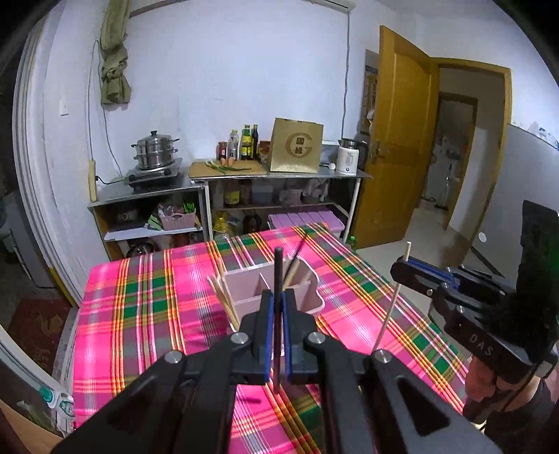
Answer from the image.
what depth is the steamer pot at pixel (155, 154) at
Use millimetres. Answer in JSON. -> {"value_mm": 1032}
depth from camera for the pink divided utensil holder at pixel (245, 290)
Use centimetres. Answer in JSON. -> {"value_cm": 34.9}
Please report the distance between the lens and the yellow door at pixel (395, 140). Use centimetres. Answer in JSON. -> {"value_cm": 136.6}
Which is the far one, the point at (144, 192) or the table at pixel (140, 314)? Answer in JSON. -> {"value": "point at (144, 192)"}
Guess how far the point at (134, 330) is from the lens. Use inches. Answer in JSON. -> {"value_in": 13.4}
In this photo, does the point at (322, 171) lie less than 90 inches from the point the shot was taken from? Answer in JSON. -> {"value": true}
